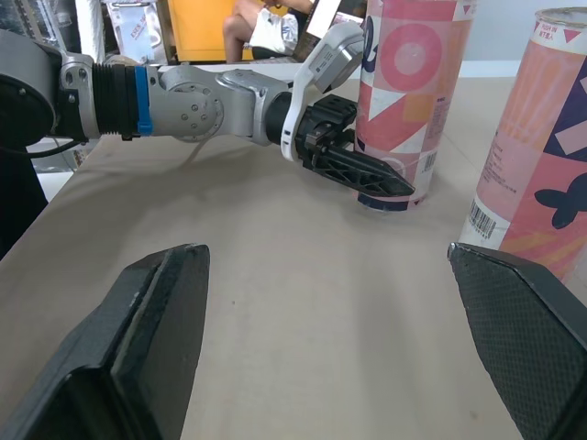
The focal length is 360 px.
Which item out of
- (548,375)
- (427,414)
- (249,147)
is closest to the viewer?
(548,375)

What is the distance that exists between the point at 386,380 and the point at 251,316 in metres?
0.080

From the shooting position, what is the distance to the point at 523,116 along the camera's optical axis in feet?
0.569

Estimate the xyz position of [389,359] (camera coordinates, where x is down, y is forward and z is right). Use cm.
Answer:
(7.3, 18.6, 4.8)

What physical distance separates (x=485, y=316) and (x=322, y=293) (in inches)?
5.65

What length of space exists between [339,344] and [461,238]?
11.1 cm

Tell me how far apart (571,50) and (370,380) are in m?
0.171

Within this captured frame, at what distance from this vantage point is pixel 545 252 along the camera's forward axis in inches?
7.46

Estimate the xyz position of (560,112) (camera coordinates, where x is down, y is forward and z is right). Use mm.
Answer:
(-47, 156, 116)

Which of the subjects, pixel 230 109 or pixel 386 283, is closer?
pixel 386 283

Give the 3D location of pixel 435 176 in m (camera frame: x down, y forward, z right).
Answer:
(-0.040, 0.333, 0.128)

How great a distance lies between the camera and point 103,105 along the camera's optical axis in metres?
0.282

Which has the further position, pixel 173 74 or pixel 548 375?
pixel 173 74

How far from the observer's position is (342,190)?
314 millimetres

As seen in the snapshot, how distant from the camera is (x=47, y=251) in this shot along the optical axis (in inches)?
9.85

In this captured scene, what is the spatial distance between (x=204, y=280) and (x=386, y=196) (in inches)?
8.10

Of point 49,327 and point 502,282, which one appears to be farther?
point 49,327

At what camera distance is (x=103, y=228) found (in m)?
0.270

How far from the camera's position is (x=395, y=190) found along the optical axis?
0.266 metres

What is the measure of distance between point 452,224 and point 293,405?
184mm

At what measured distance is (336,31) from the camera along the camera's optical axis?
0.249 m

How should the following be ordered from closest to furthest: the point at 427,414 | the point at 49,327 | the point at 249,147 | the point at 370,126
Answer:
the point at 427,414 → the point at 49,327 → the point at 370,126 → the point at 249,147

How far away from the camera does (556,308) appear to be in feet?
0.210
